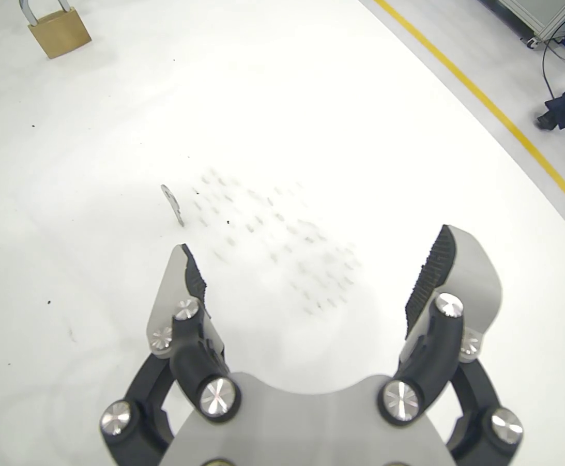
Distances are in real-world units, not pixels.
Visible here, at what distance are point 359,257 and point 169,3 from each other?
0.375 m

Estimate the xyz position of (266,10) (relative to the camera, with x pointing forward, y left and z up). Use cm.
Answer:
(29.9, 2.0, 28.3)

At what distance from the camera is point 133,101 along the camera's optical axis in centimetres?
22.9

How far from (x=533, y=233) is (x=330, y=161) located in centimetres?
21.6

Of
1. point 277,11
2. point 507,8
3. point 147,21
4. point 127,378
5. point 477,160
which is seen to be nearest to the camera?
point 127,378

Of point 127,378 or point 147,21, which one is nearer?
point 127,378

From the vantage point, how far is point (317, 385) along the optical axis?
0.159 metres

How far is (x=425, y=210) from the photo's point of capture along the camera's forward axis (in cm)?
21.3

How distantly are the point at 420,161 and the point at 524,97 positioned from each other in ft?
7.218

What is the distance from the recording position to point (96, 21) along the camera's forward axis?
0.882 ft

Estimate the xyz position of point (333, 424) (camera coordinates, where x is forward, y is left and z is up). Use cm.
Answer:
(5.1, -1.1, -4.2)

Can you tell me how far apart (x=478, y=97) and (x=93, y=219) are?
6.770 feet

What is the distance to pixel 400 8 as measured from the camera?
172.8 centimetres

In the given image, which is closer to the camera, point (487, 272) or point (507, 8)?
point (487, 272)

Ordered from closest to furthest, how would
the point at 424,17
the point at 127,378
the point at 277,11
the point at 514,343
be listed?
the point at 127,378
the point at 514,343
the point at 277,11
the point at 424,17

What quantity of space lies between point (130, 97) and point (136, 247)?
5.92 inches

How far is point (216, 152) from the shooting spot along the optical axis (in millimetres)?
212

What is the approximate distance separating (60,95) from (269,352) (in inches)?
11.71

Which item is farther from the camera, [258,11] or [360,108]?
[258,11]

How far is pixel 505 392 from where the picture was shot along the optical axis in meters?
0.165

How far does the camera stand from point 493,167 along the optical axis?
0.240 m

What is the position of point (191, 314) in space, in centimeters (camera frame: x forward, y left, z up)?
(8.2, 2.9, -2.7)

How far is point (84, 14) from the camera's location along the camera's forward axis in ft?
0.896
